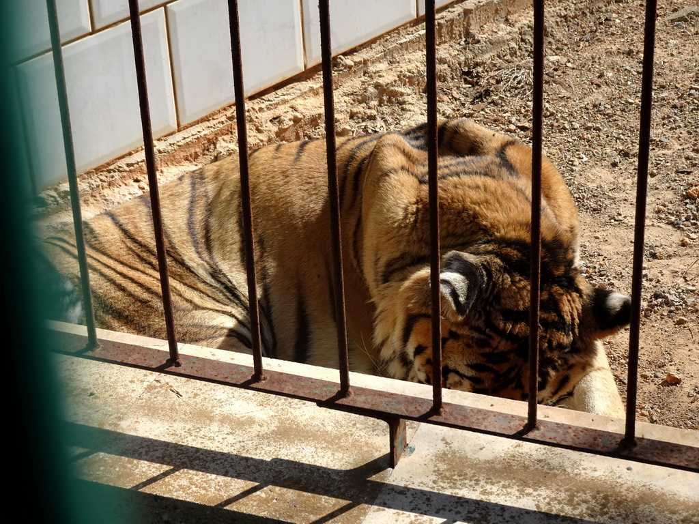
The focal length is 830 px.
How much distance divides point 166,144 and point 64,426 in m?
2.86

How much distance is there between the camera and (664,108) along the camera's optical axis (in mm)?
5145

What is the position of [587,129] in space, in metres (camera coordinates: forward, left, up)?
(5.19, -1.49, 0.83)

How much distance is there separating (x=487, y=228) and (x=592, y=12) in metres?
3.87

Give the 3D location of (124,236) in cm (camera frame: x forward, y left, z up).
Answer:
(369, 100, 11)

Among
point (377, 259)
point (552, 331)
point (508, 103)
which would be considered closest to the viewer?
point (552, 331)

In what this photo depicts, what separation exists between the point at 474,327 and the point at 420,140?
3.45 feet

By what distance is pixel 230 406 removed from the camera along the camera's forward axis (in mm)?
2416

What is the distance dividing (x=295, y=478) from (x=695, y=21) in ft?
16.6

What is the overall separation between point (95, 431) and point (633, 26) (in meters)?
5.06

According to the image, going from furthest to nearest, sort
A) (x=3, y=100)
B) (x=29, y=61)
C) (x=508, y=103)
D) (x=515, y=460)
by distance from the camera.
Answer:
1. (x=508, y=103)
2. (x=29, y=61)
3. (x=515, y=460)
4. (x=3, y=100)

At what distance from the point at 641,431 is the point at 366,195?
1.74 meters

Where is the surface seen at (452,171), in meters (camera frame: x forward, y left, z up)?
(3.28, -0.41, 0.36)

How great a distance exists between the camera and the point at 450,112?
546cm

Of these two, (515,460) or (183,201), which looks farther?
(183,201)

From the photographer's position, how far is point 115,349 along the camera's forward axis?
2.31 metres

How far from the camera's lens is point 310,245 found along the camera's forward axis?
364 centimetres

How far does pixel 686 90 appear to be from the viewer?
17.2ft

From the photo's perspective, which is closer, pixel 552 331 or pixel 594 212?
pixel 552 331

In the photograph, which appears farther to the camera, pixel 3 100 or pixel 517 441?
pixel 517 441

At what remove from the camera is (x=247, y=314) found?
3746 mm

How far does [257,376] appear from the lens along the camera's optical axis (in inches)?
85.0

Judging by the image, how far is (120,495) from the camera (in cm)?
212
